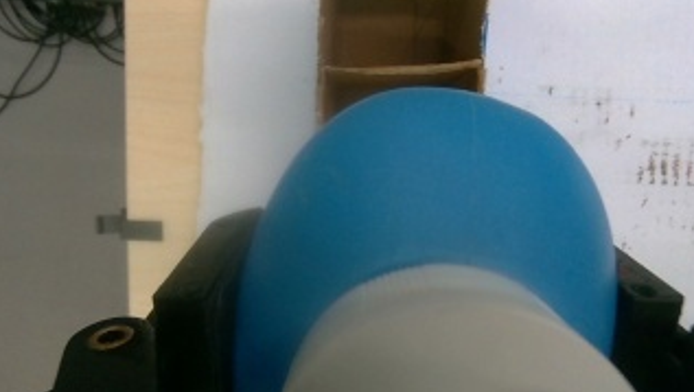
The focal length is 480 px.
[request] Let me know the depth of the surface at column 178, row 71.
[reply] 47.2cm
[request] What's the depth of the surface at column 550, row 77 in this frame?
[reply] 44.3cm
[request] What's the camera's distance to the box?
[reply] 44.0cm
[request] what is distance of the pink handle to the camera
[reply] I can't spot any pink handle.
